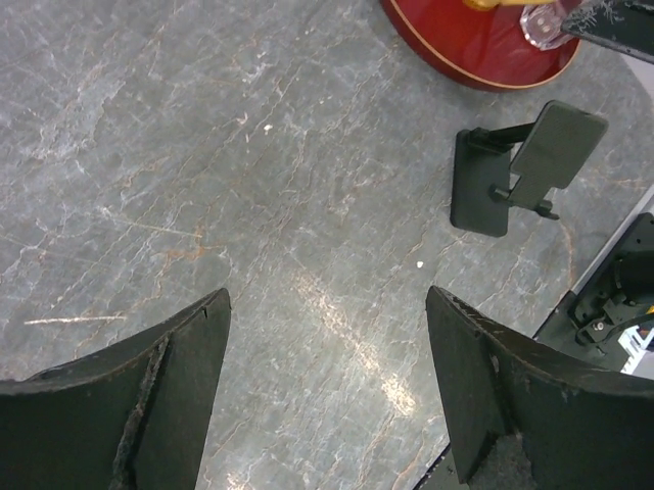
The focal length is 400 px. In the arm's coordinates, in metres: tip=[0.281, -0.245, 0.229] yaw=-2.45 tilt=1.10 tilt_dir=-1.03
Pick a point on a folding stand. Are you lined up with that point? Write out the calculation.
Folding stand: pixel (566, 133)
Spot straight below the gripper: (261, 314)
Error right in the picture ≈ 0.242 m
Error up in the picture ≈ 0.151 m
Picture right, in the arm's axes = (cos(yaw), sin(yaw)) = (cos(-2.45), sin(-2.45)) = (-0.770, -0.638)
Picture up, in the arm's axes = (-sin(yaw), cos(yaw)) = (0.638, -0.770)
Move = error right × picture right + error up × picture up = 0.242 × (-0.770, -0.638) + 0.151 × (0.638, -0.770) = (-0.090, -0.271) m
Goal = tip + move = (0.281, -0.245) + (-0.090, -0.271) = (0.191, -0.516) m
Length of the move = √((-0.090)² + (-0.271)²) = 0.286 m
Lined up (within 0.02 m)? 0.286 ≥ 0.02, so no
